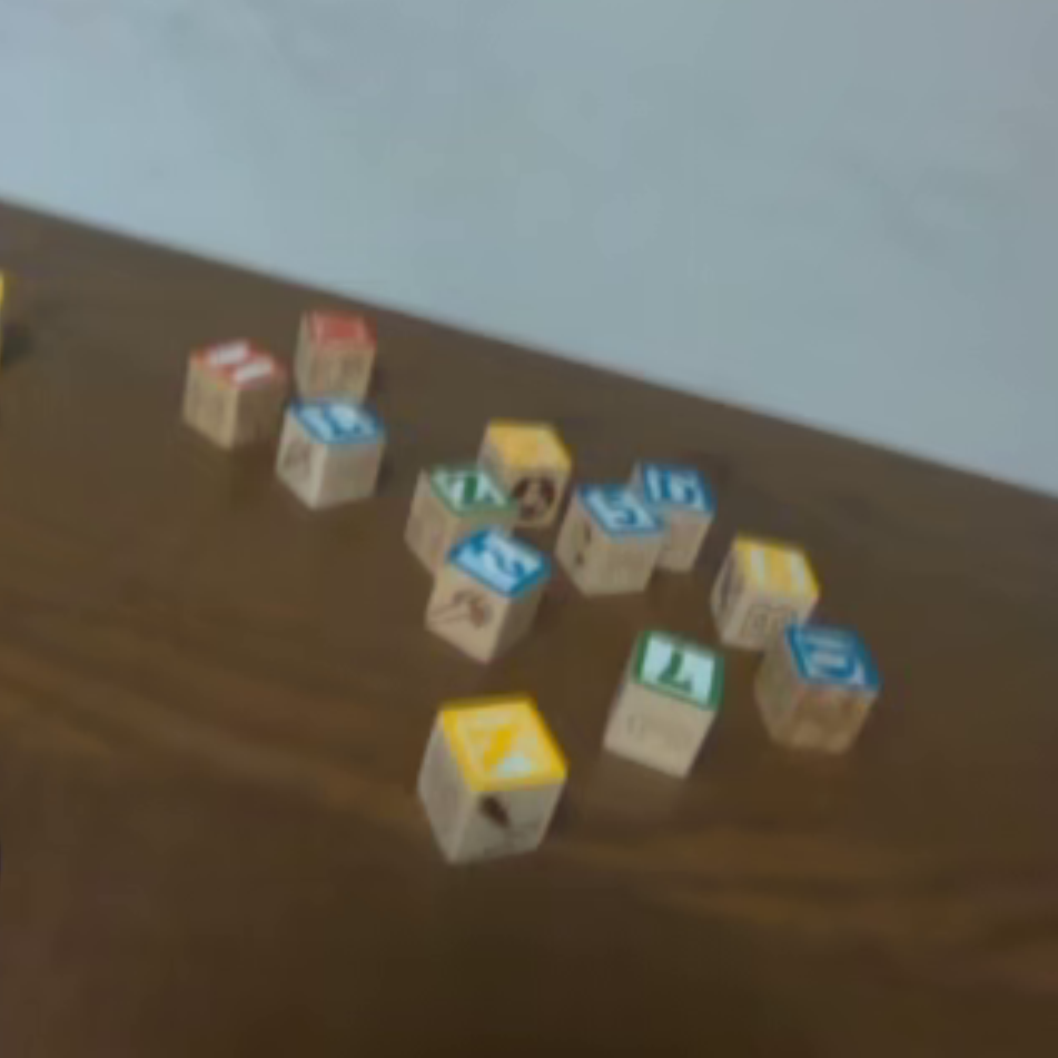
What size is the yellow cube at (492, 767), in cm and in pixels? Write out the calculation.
Real size ≈ 4.3 cm
Edge pixels: (492, 699), (492, 856)
Size in pixels = 856 - 699 = 157 px
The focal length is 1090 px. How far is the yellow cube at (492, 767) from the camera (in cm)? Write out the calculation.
Distance = focal length × real size / size in pixels = 1090 × 4.3 / 157 = 29.9 cm
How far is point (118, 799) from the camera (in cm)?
29.6
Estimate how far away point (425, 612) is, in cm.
39.4
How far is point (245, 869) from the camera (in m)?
0.29
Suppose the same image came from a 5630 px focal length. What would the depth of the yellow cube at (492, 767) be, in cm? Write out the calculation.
Distance = focal length × real size / size in pixels = 5630 × 4.3 / 157 = 154.2 cm
